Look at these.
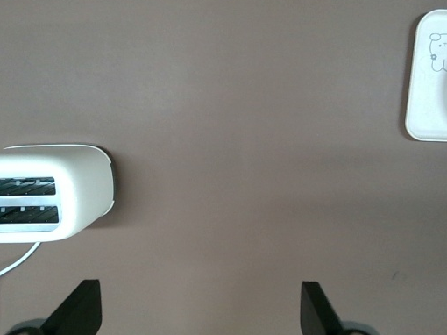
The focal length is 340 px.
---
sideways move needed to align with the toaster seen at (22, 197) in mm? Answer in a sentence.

In the left-right direction, the toaster seen at (22, 197) is displaced from the claw by 285 millimeters to the left.

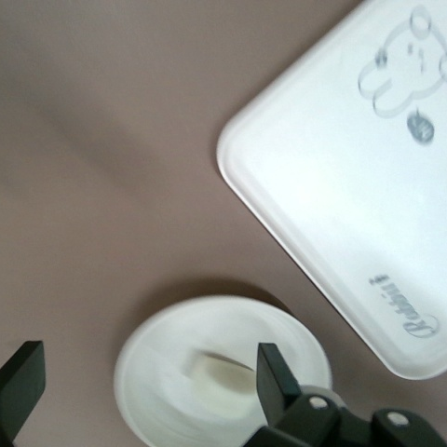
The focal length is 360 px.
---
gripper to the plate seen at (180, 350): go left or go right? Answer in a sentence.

Compared with the jaws, the plate seen at (180, 350) is off to the right.

